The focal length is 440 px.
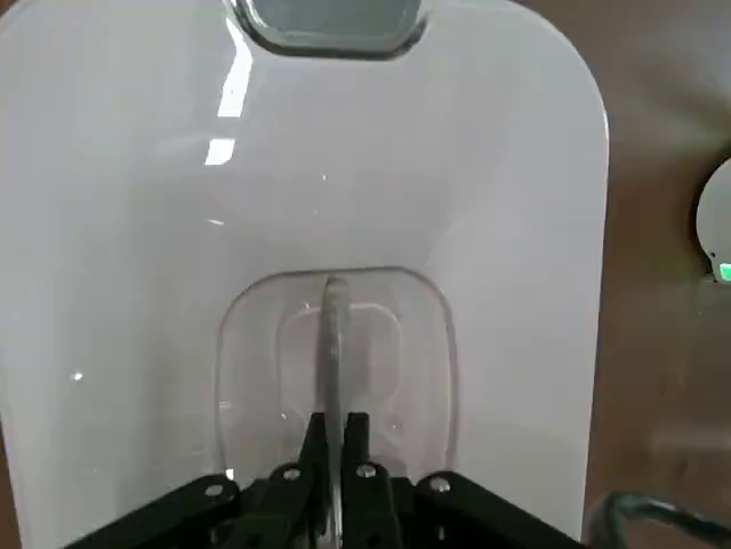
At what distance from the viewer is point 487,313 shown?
173mm

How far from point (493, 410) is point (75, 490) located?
0.501 ft

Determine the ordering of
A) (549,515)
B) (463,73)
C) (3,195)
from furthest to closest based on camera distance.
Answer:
(549,515) → (463,73) → (3,195)

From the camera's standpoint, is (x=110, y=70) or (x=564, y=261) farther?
(x=564, y=261)

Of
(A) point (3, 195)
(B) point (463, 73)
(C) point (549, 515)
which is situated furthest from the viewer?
(C) point (549, 515)

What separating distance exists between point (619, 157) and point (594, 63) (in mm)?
107

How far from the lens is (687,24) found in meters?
0.480

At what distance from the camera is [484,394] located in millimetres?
176

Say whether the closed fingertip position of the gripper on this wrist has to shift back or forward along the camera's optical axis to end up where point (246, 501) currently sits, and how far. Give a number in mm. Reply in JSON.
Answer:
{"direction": "back", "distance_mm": 54}

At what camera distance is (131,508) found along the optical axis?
0.154 m

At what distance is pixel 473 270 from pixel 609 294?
0.448 m

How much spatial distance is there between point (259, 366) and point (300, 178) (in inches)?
2.73

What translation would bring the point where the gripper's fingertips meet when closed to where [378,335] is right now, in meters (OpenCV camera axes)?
(0.013, -0.032, 0.012)

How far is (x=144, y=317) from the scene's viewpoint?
15.1cm

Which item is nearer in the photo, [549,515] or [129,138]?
[129,138]

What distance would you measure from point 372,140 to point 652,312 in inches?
21.70

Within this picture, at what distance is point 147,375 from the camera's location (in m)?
0.153

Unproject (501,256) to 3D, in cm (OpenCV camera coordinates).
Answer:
(5.2, -0.8, 17.1)

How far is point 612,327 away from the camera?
1.808 ft

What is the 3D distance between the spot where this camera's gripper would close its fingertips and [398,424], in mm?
30

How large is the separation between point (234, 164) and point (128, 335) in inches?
2.70

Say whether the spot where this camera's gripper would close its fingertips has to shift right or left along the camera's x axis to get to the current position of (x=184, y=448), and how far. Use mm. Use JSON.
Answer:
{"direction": "left", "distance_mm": 58}

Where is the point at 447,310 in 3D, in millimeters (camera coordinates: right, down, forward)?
(31, 13, 170)

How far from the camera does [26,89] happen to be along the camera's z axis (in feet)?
0.421

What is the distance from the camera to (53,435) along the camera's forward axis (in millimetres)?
143

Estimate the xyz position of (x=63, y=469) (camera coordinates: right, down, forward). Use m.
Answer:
(-0.100, 0.064, 0.145)

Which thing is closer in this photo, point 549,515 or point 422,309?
point 422,309
